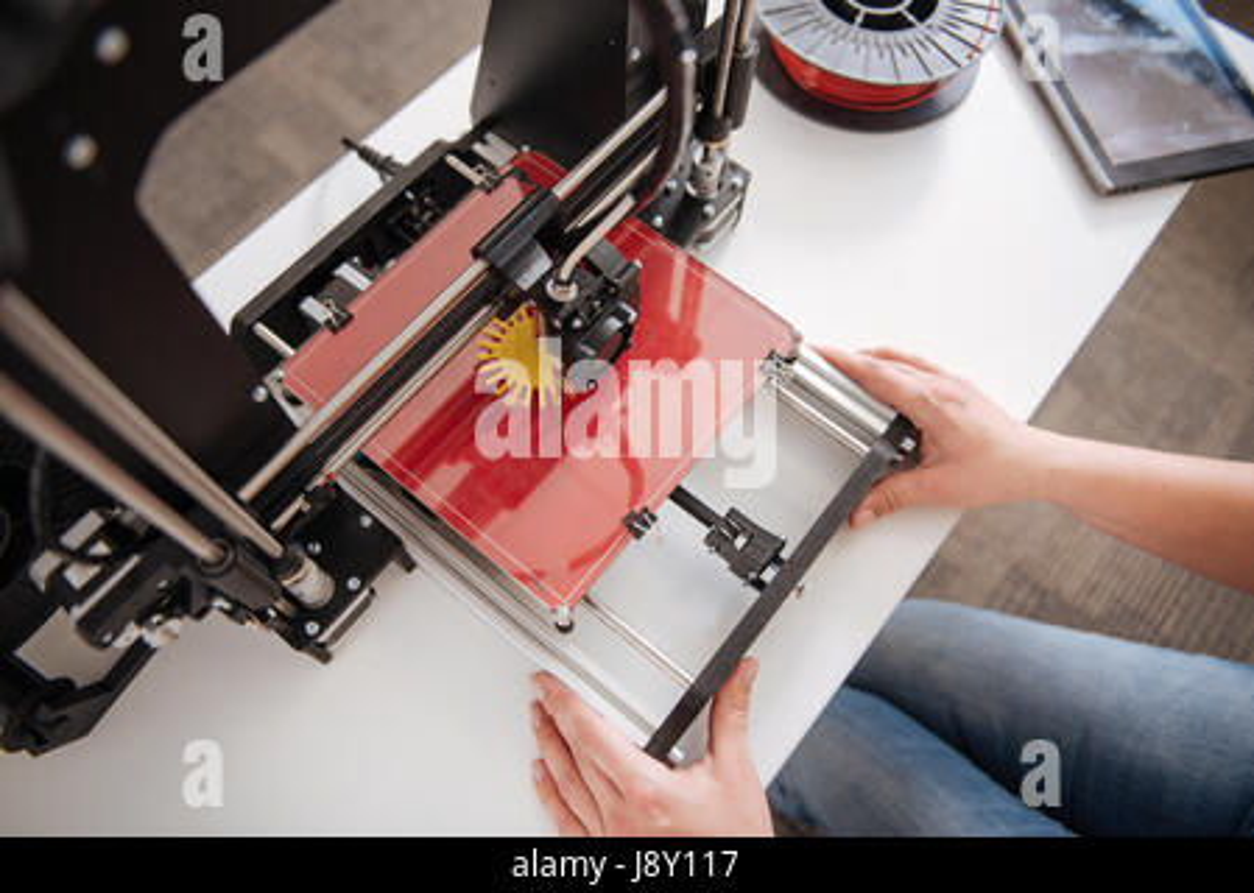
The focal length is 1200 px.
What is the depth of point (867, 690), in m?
1.007
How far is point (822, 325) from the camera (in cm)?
90.0
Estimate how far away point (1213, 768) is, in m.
0.860
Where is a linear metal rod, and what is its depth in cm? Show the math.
Position in the image: (431, 319)
Edges: (241, 498), (666, 96)
Size in pixels = sqrt((666 - 241)**2 + (498 - 96)**2) = 585 px
Physical size ~ 33.0 cm
Depth = focal length * physical size / size in pixels = 1200 * 33.0 / 585 = 67.7 cm
